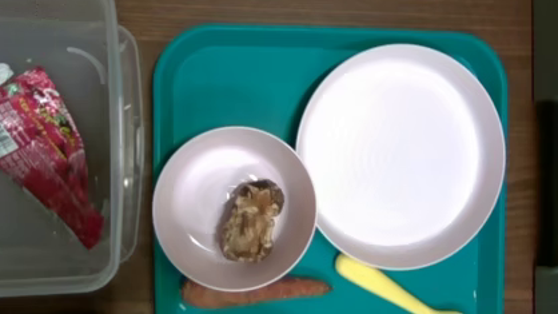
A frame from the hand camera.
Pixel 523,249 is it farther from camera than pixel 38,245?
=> Yes
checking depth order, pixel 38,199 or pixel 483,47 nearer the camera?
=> Pixel 38,199
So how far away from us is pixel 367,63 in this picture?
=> 37.3 centimetres
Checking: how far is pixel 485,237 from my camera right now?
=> 40.4 centimetres
